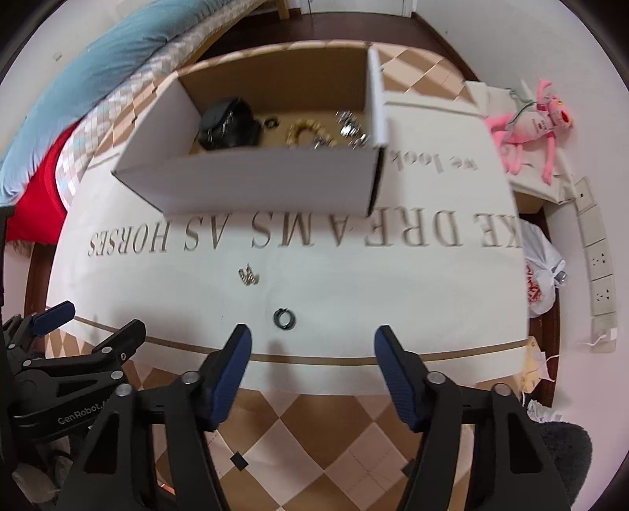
Q: What's the camera depth reading for point (x=227, y=255), in cm?
A: 16.7 cm
Q: What's the camera depth reading for point (x=243, y=78), in cm?
A: 15.9 cm
Q: What's the camera depth reading for point (x=397, y=211), in cm?
A: 16.0 cm
Q: What's the camera depth reading for point (x=238, y=261), in cm?
A: 16.4 cm
Q: What's the camera depth reading for point (x=258, y=73), in cm?
A: 15.5 cm
Q: What's the camera depth reading for point (x=125, y=320), in cm?
A: 16.5 cm
Q: Give me the range from the camera to point (x=147, y=168). Give it in cm.
A: 11.4 cm
